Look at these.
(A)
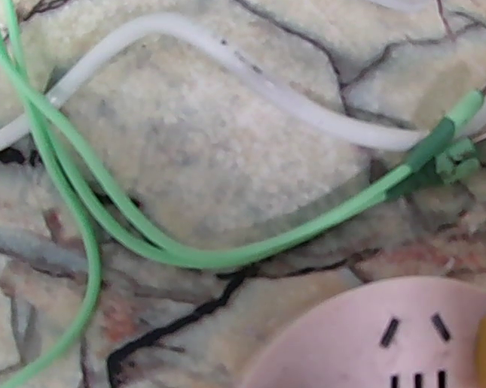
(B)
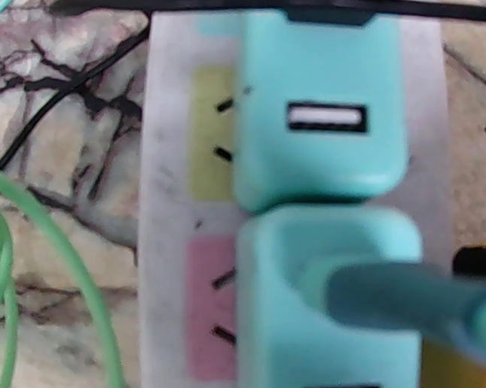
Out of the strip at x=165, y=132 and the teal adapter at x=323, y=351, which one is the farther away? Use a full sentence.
Measured from the camera, the farther of the strip at x=165, y=132 and the teal adapter at x=323, y=351 is the strip.
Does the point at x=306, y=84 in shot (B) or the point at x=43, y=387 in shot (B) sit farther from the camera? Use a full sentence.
When the point at x=306, y=84 in shot (B) and the point at x=43, y=387 in shot (B) are compared by camera distance, the farther is the point at x=43, y=387 in shot (B).
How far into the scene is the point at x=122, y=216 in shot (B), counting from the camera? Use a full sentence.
The point at x=122, y=216 in shot (B) appears at a camera distance of 14.6 centimetres.
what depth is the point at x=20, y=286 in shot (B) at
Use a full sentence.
The point at x=20, y=286 in shot (B) is at a depth of 14.2 centimetres.
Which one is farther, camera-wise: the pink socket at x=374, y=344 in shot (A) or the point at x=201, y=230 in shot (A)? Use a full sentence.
Of the pink socket at x=374, y=344 in shot (A) and the point at x=201, y=230 in shot (A), the one with the larger depth is the point at x=201, y=230 in shot (A).
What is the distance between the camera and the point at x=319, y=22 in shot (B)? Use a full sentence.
As far as I can tell, the point at x=319, y=22 in shot (B) is 7.4 centimetres from the camera.
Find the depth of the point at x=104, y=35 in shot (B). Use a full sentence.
The point at x=104, y=35 in shot (B) sits 15.4 centimetres from the camera.
